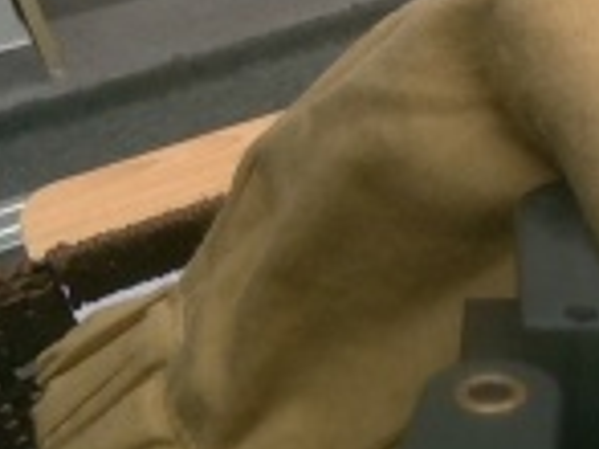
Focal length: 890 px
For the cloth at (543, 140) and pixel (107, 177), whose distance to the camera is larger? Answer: Looks like pixel (107, 177).
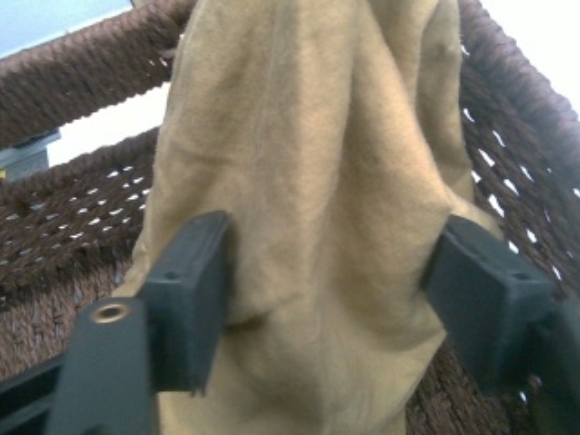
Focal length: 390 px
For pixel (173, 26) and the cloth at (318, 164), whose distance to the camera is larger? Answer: Looks like pixel (173, 26).
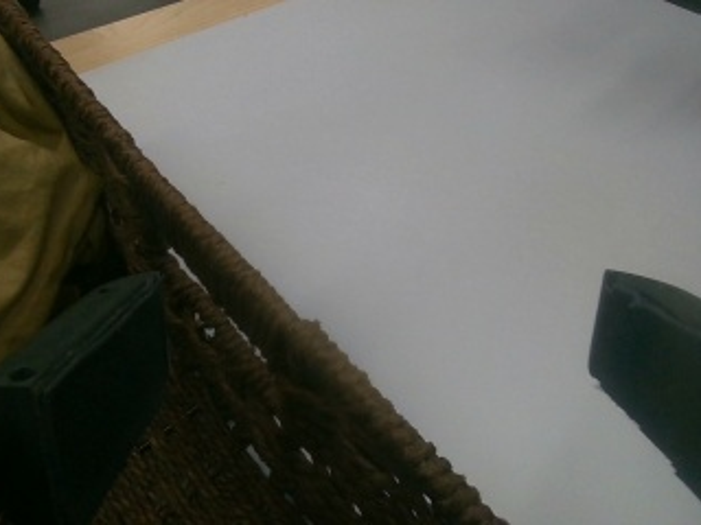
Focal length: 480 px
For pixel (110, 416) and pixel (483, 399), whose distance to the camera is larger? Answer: Looks like pixel (483, 399).
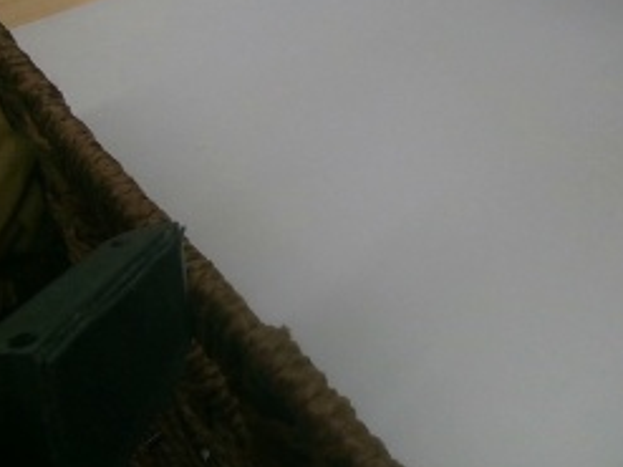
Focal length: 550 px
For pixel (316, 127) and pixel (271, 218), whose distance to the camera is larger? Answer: Looks like pixel (316, 127).
